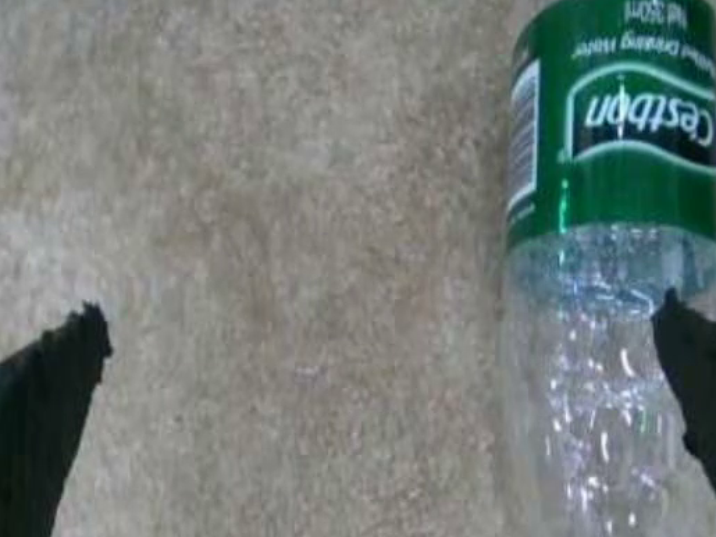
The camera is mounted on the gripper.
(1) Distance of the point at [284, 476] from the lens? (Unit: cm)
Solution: Approx. 22.4 centimetres.
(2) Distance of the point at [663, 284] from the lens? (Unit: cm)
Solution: Approx. 18.2 centimetres.
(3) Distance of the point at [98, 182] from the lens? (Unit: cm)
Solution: Approx. 25.6 centimetres.
